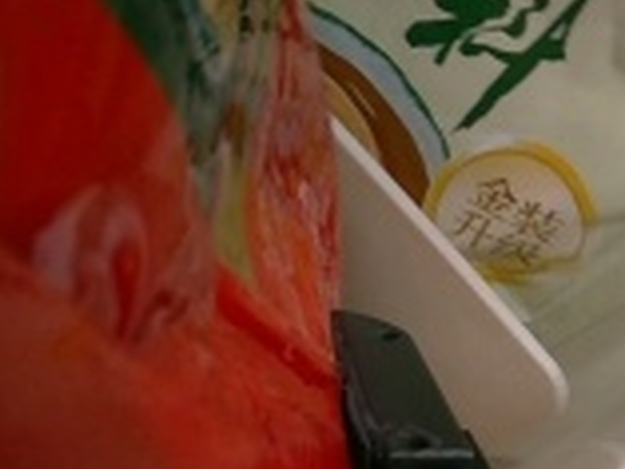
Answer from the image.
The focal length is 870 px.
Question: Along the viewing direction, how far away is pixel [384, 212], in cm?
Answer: 15.4 cm.

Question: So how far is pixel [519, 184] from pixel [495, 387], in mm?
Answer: 34 mm.

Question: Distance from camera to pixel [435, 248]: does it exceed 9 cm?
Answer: Yes.

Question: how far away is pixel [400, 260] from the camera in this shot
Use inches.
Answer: 6.1 in.

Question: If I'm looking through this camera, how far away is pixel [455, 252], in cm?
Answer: 15.0 cm.

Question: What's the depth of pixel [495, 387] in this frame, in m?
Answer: 0.148 m.

